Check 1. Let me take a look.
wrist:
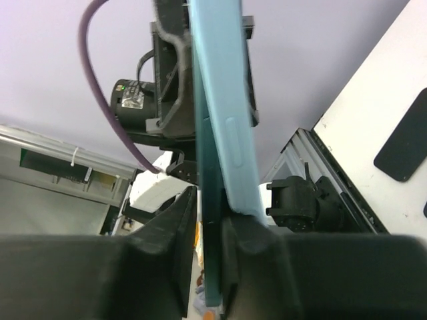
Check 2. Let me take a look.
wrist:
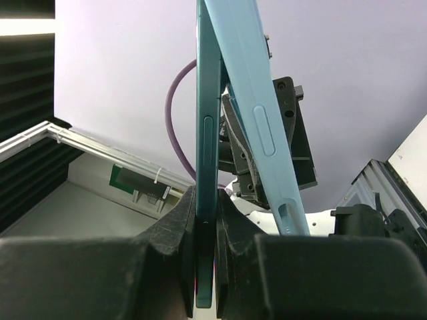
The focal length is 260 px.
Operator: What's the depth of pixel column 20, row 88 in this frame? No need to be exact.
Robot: 205 cm
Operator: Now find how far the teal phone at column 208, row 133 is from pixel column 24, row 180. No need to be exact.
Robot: 321 cm
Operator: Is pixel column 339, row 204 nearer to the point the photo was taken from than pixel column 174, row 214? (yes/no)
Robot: no
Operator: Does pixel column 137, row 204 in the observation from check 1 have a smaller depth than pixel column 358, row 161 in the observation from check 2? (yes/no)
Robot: yes
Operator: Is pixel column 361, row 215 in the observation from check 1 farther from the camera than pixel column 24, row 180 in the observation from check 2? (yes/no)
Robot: no
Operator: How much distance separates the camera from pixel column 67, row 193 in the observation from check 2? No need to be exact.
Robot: 318 cm
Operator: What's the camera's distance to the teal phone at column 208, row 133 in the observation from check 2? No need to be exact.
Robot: 9 cm
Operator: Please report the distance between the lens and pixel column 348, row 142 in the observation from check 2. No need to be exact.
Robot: 68 cm
